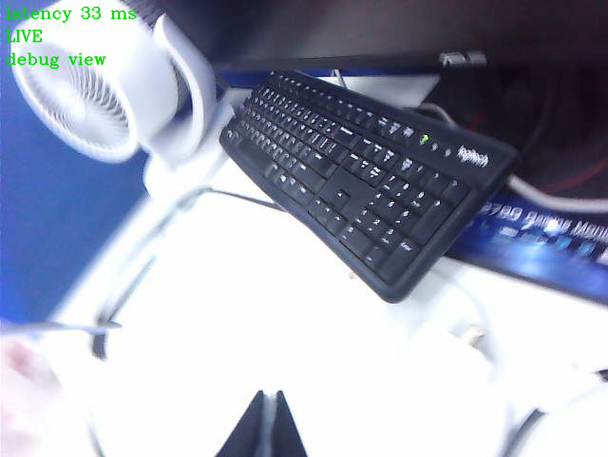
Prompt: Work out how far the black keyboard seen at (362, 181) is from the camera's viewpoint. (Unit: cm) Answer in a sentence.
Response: The depth is 40.5 cm.

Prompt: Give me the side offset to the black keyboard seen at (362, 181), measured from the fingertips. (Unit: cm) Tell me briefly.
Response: Estimate: 5.2 cm right.

